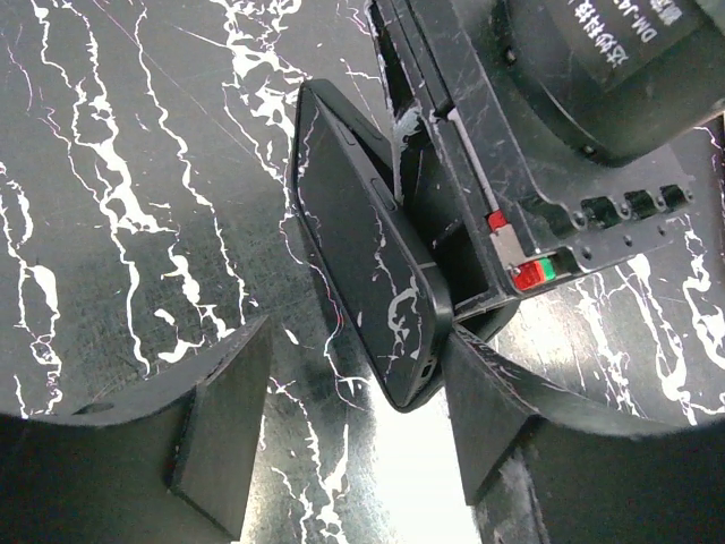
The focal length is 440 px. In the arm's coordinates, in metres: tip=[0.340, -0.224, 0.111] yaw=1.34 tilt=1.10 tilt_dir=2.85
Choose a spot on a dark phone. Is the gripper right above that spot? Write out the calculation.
Dark phone: pixel (368, 266)
Where the gripper would land: (337, 351)
Offset right in the image ~ 0.004 m
Offset up in the image ~ 0.026 m
Image right, in the arm's axes = (cos(yaw), sin(yaw)) = (cos(1.34), sin(1.34)) = (0.229, 0.973)
Image up, in the arm's axes = (-sin(yaw), cos(yaw)) = (-0.973, 0.229)
Move = offset right * image right + offset up * image up = 0.004 * (0.229, 0.973) + 0.026 * (-0.973, 0.229) = (-0.024, 0.010) m
Target = tip + move = (0.340, -0.224) + (-0.024, 0.010) = (0.316, -0.214) m
Distance to move = sqrt((-0.024)**2 + 0.010**2) = 0.026 m
Lined up (within 0.02 m)? 0.026 >= 0.02, so no
